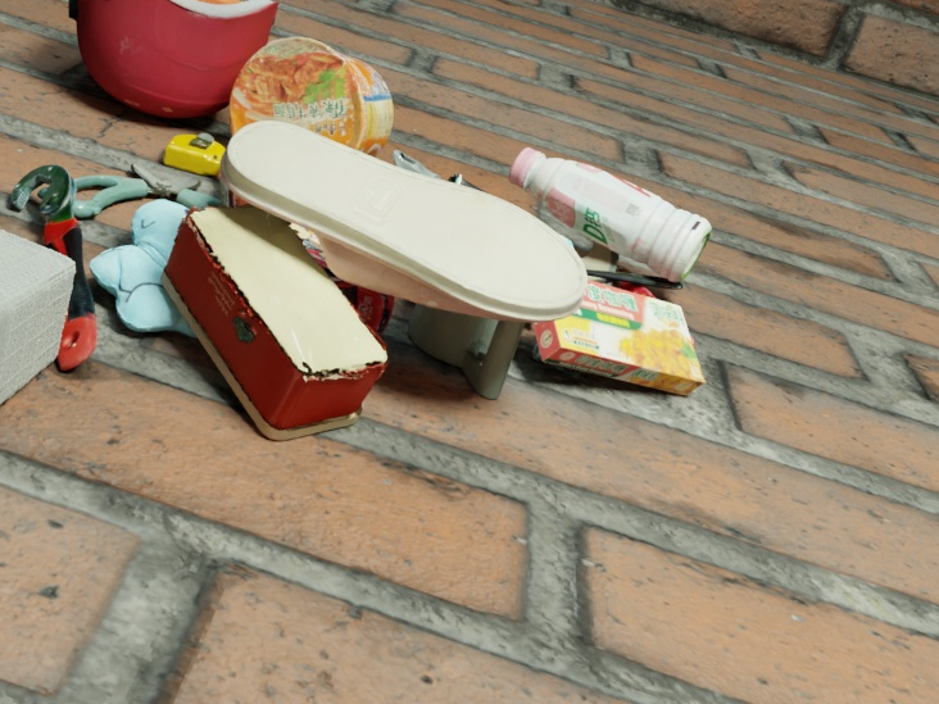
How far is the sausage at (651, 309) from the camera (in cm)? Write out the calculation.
Endpoints: (620, 272), (693, 347)
Actual size ≈ 9.8 cm
Size in the image = √((693 - 620)² + (347 - 272)²) = 105 px
Focal length ≈ 1180 px
Depth = focal length × actual size / size in the image = 1180 × 9.8 / 105 = 110.1 cm
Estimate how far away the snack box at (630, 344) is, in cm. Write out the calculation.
Endpoints: (533, 327), (702, 367)
Actual size ≈ 14.1 cm
Size in the image = √((702 - 533)² + (367 - 327)²) = 174 px
Depth = focal length × actual size / size in the image = 1180 × 14.1 / 174 = 95.6 cm
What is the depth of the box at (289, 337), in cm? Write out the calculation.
Endpoints: (269, 215), (269, 439)
Actual size ≈ 15.4 cm
Size in the image = 439 - 215 = 224 px
Depth = focal length × actual size / size in the image = 1180 × 15.4 / 224 = 81.1 cm
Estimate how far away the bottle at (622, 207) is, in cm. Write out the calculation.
Endpoints: (511, 166), (698, 258)
Actual size ≈ 20.4 cm
Size in the image = √((698 - 511)² + (258 - 166)²) = 208 px
Depth = focal length × actual size / size in the image = 1180 × 20.4 / 208 = 115.7 cm
